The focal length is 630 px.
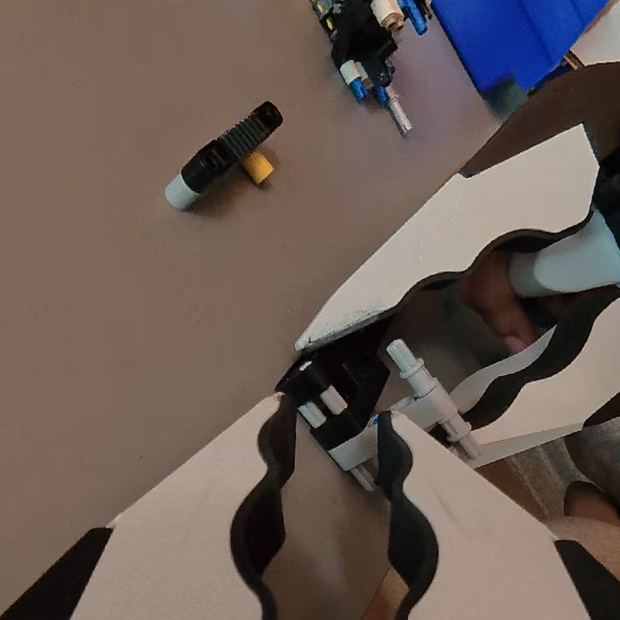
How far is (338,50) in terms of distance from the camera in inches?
12.36

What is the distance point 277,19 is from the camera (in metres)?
0.299

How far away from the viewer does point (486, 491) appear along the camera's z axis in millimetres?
99

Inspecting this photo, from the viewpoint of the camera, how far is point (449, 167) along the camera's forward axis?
0.385m

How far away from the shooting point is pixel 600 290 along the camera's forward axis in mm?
221

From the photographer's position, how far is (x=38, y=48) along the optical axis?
0.181 m
